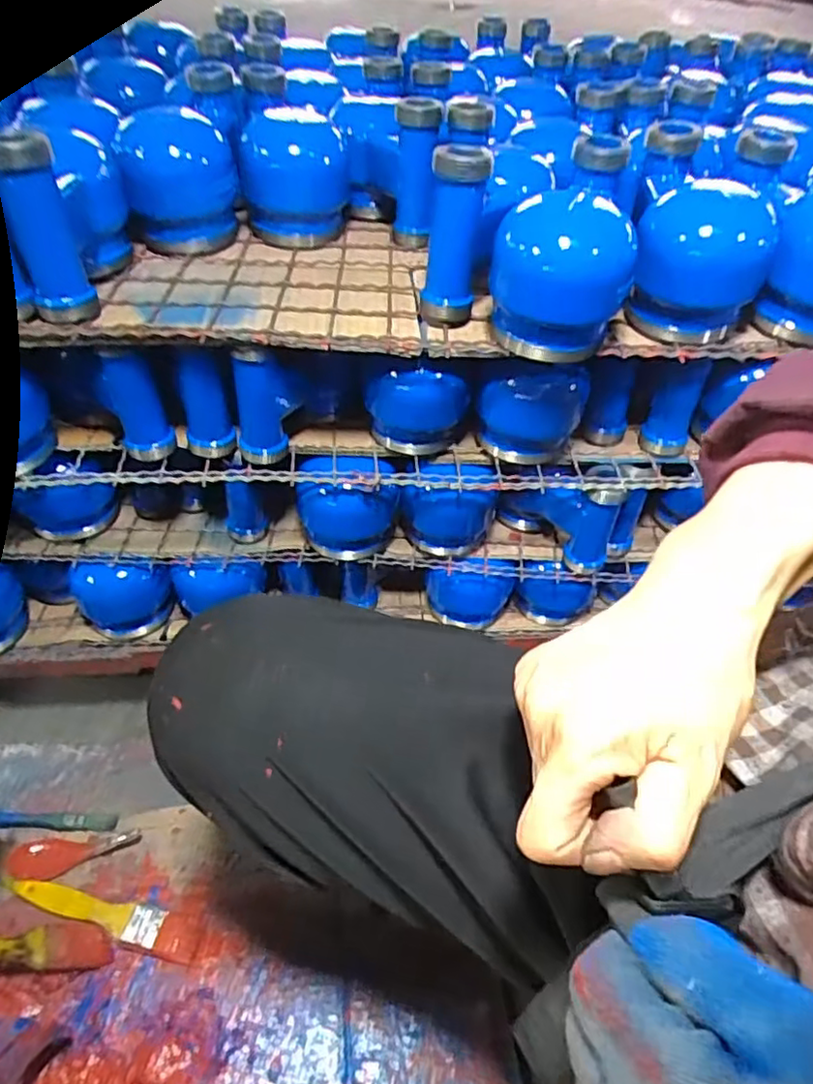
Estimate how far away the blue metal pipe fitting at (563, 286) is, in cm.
44.7
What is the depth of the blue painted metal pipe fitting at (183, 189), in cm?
55.1
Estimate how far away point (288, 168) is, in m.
0.535
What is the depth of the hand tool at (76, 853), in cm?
61.9
